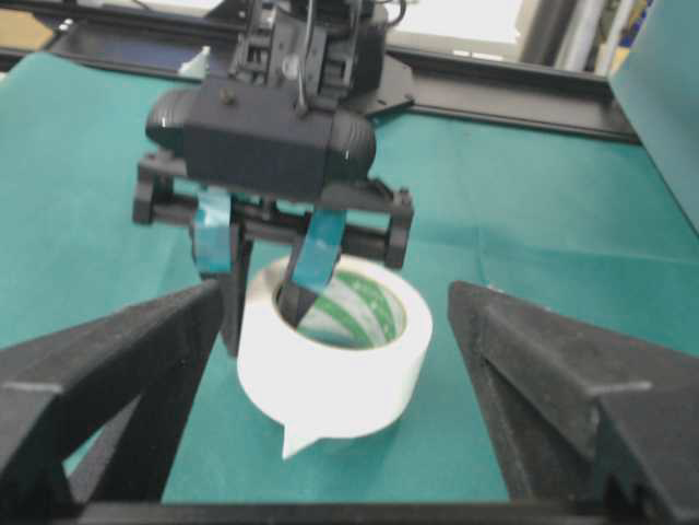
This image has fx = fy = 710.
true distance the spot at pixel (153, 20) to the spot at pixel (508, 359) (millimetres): 901
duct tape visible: Y
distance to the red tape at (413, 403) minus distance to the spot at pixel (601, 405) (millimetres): not visible
